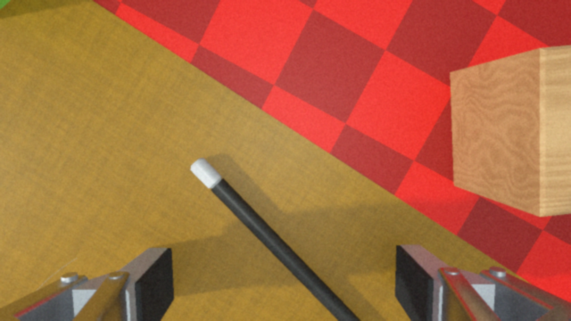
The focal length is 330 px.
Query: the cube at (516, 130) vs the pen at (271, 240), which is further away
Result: In this photo, of the cube at (516, 130) and the pen at (271, 240), the more distant one is the pen.
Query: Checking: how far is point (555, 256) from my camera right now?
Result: From the lens, point (555, 256) is about 145 mm away.
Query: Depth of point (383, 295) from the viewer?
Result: The depth of point (383, 295) is 144 mm.
